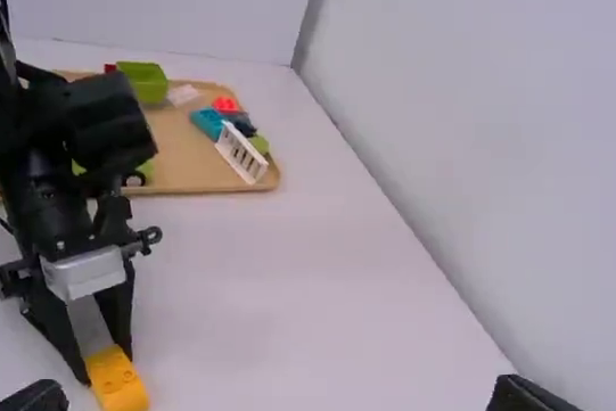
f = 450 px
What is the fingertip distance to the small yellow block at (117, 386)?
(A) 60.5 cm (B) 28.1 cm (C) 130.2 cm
(B) 28.1 cm
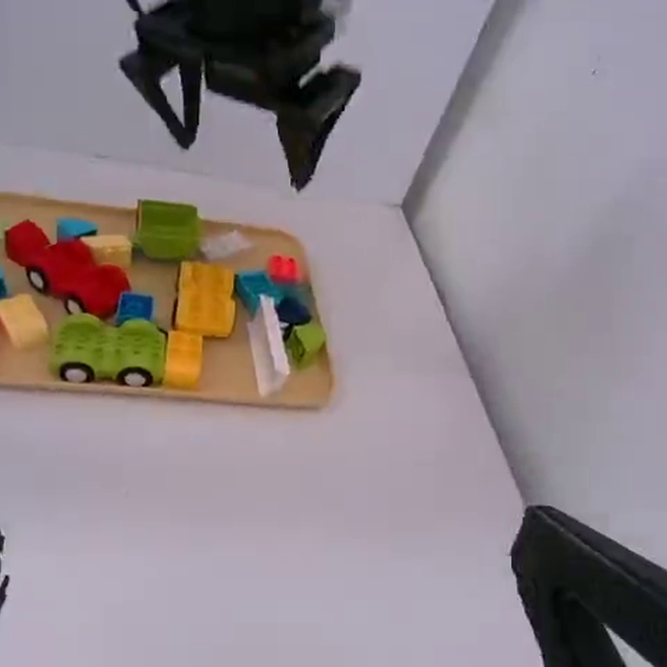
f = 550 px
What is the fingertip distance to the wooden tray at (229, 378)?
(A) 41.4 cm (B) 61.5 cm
(A) 41.4 cm
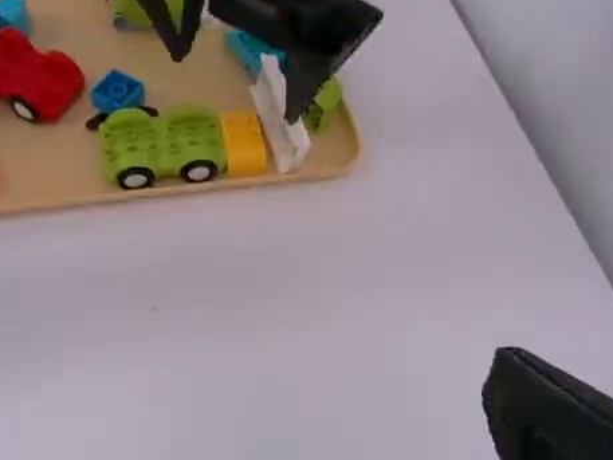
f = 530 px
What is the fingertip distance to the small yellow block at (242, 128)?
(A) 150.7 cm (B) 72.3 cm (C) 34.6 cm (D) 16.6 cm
(C) 34.6 cm
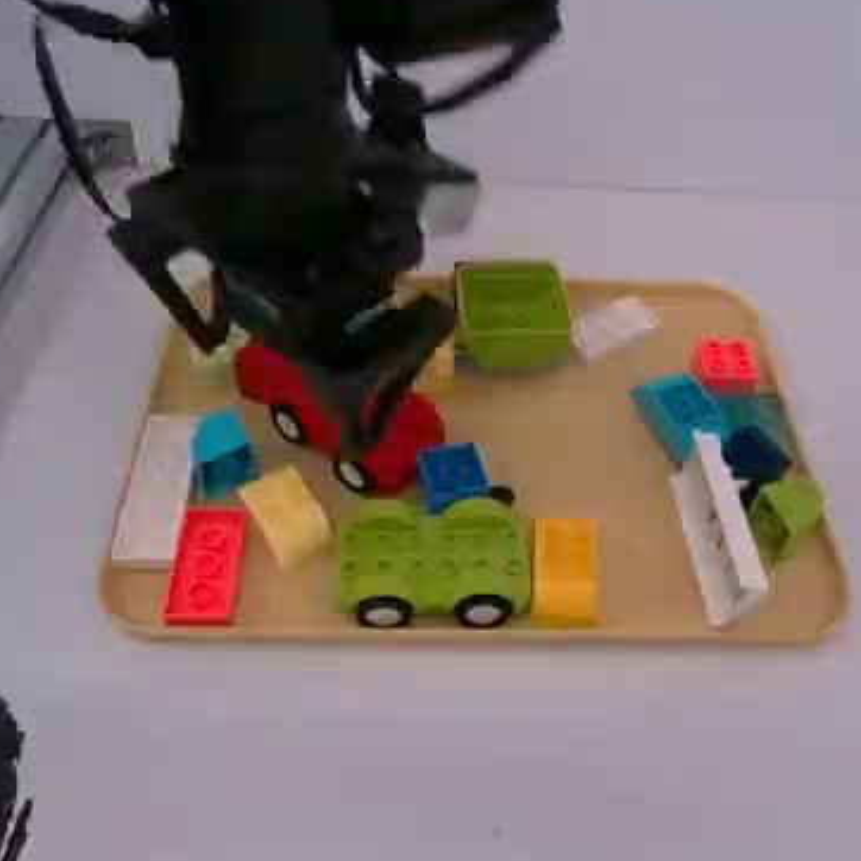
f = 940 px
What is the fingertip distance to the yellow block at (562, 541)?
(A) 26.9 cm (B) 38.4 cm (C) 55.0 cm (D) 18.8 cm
(B) 38.4 cm
